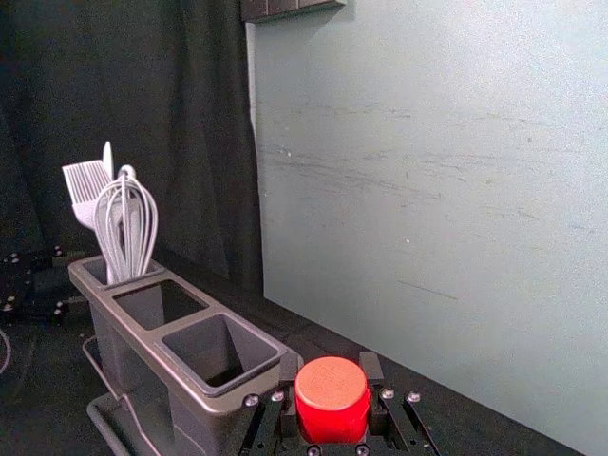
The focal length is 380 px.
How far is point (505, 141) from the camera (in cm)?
58.9
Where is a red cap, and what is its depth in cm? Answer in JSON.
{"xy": [332, 391], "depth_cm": 13.2}
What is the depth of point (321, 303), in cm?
95.0
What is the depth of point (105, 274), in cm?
33.2
